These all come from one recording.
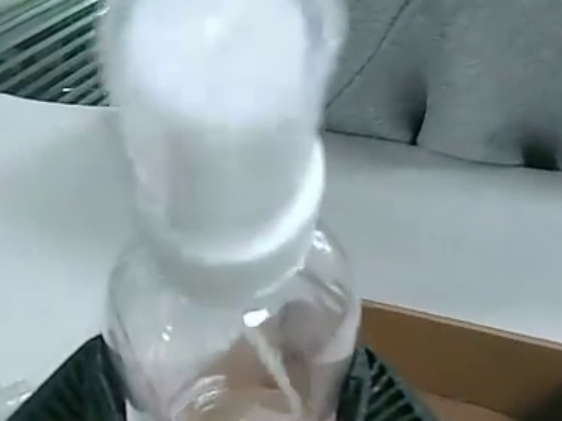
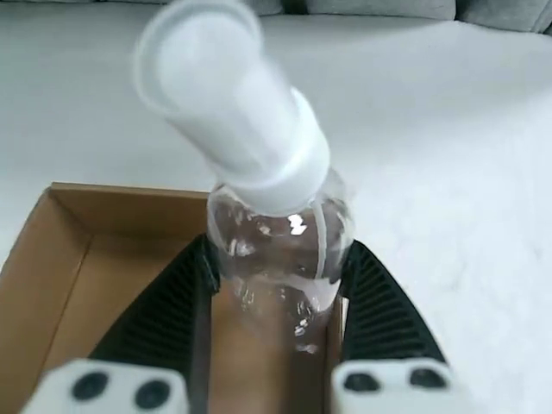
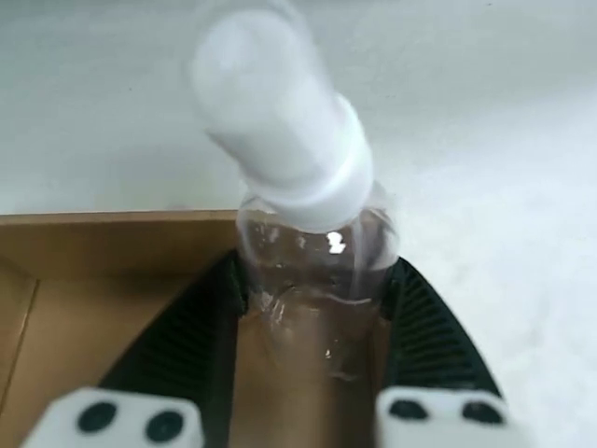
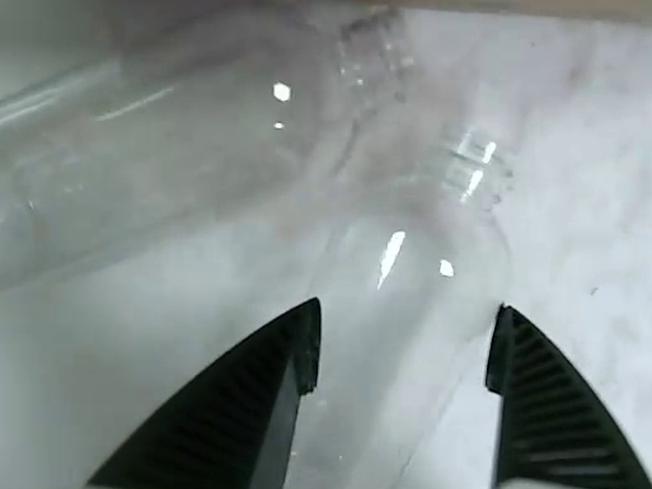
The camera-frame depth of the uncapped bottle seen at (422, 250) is 15.5 cm.
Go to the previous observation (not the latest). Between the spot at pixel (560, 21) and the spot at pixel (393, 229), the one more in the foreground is the spot at pixel (393, 229).
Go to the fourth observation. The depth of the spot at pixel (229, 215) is 16.0 cm.
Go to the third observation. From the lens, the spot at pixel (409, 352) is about 9.4 cm away.
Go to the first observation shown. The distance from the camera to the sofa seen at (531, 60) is 41.6 cm.
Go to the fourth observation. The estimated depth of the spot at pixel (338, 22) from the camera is 14.2 cm.
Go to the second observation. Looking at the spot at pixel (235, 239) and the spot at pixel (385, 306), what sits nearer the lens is the spot at pixel (385, 306).
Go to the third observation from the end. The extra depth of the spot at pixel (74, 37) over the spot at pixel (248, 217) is 23.6 cm.
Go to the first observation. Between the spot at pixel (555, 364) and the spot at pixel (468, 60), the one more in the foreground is the spot at pixel (555, 364).
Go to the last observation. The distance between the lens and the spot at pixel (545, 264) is 15.1 cm.
